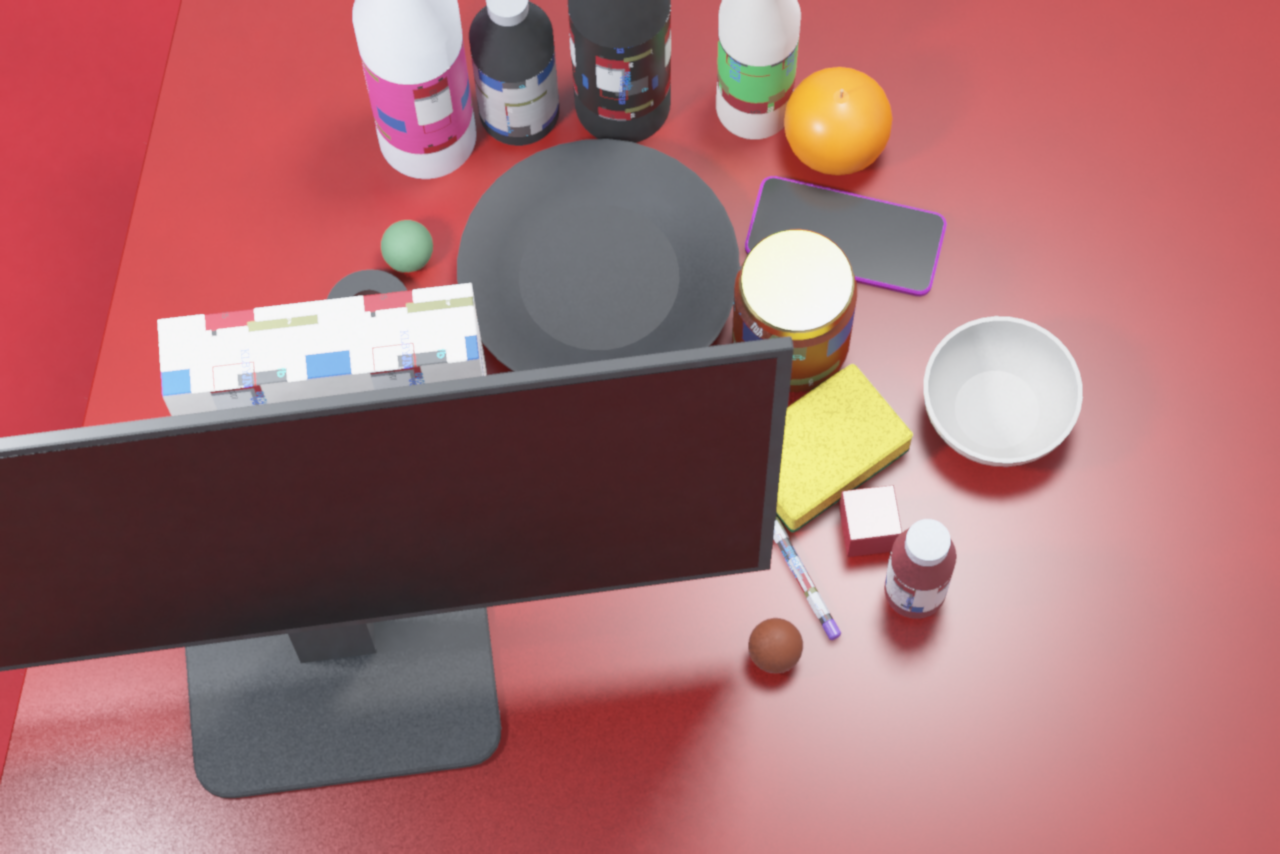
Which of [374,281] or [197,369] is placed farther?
[374,281]

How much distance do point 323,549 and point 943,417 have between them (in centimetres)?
52.8

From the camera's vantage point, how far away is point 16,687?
275.9cm

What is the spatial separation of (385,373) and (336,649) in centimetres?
27.4

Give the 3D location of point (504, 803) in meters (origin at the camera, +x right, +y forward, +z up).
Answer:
(-0.096, 1.901, -0.267)

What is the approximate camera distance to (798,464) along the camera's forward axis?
6.434 feet

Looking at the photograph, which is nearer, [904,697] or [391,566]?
[391,566]

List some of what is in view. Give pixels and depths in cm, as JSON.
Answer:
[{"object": "block", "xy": [869, 520], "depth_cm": 193.7}, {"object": "ball", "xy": [775, 645], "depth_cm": 190.2}]

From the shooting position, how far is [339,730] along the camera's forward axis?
6.274 feet

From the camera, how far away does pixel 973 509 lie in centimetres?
198.0

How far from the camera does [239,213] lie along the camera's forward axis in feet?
6.82

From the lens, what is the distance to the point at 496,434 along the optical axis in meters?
1.55

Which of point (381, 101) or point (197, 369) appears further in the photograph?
point (381, 101)

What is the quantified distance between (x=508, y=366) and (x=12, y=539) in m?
0.50

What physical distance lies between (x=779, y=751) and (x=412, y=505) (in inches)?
16.06

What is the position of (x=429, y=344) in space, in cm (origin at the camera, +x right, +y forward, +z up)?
(-13.5, 172.5, 5.3)

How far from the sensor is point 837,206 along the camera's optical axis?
81.27 inches

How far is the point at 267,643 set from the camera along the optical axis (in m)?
1.94
